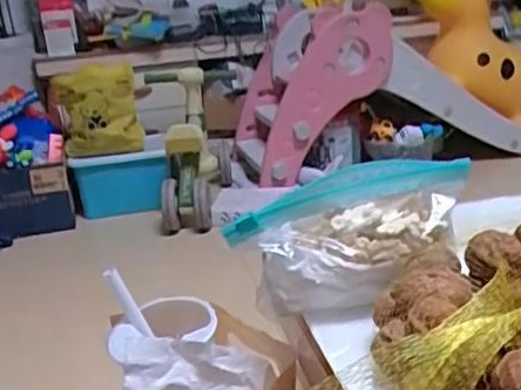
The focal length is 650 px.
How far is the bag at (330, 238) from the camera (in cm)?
45.1
